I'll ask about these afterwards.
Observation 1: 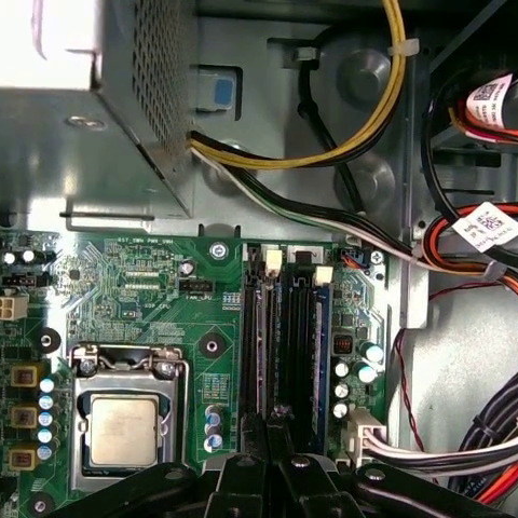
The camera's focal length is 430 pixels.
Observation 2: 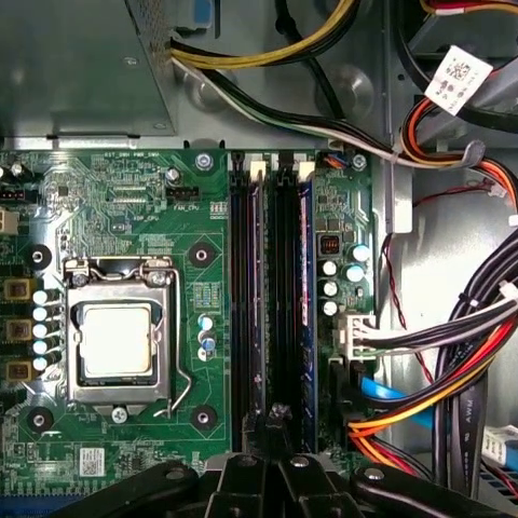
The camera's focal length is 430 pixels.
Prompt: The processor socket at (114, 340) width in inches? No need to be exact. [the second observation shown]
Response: roughly 2 inches

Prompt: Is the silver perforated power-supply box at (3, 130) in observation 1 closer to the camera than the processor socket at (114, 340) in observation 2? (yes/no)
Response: yes

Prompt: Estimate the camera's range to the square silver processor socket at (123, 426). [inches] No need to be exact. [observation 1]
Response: roughly 7 inches

